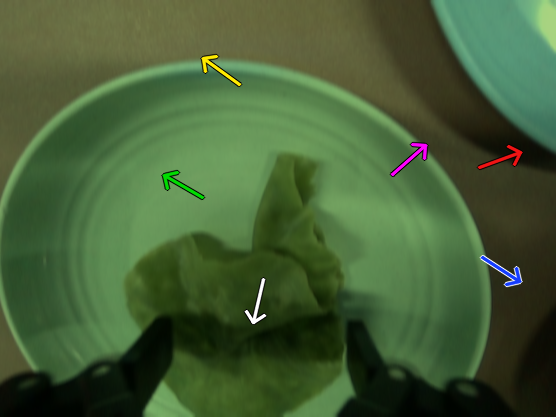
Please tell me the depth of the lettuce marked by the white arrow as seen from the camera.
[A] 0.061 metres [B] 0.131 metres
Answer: [B]
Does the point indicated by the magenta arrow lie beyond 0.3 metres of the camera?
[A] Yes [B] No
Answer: [B]
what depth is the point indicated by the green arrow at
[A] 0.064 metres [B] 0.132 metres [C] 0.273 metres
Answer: [B]
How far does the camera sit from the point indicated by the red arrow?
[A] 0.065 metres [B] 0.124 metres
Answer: [B]
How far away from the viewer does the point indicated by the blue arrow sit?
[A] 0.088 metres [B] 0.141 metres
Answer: [B]
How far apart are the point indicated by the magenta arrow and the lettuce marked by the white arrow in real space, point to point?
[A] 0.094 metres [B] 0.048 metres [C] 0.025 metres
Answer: [A]
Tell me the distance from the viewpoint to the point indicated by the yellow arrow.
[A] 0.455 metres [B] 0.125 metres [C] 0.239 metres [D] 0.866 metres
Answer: [B]
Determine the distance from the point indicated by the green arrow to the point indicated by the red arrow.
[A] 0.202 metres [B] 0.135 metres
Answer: [B]
